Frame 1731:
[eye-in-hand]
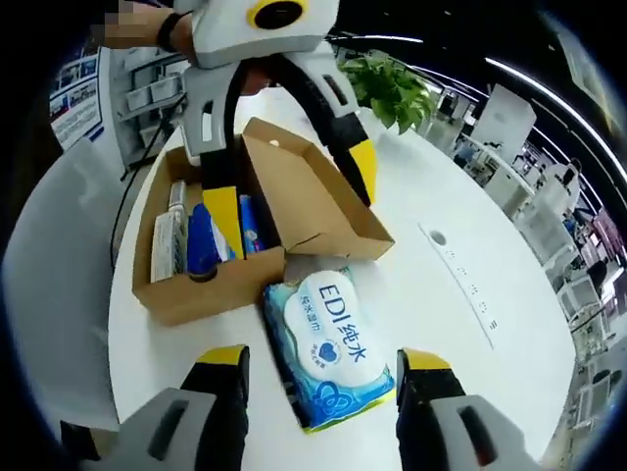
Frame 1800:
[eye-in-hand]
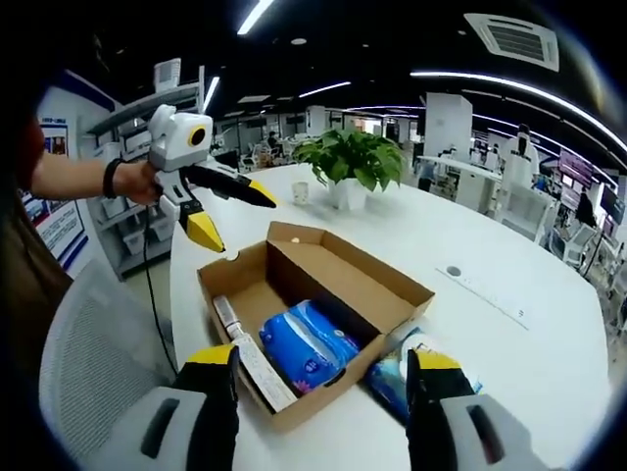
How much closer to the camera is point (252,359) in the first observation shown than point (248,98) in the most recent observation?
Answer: 4028 mm.
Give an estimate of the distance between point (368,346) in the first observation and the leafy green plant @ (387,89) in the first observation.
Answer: 629 mm.
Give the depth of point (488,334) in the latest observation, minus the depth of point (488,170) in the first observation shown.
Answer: -2426 mm.
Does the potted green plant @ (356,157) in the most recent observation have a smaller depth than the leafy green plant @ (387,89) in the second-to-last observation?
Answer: No.
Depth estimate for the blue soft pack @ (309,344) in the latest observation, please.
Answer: 240 mm.
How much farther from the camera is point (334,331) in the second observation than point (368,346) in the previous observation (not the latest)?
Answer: 95 mm.
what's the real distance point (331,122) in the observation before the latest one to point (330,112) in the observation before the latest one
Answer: 7 mm.
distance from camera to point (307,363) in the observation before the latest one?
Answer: 145 mm.
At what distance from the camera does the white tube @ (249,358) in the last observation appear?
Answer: 215 mm.
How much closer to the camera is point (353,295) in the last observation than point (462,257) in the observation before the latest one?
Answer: 73 mm.
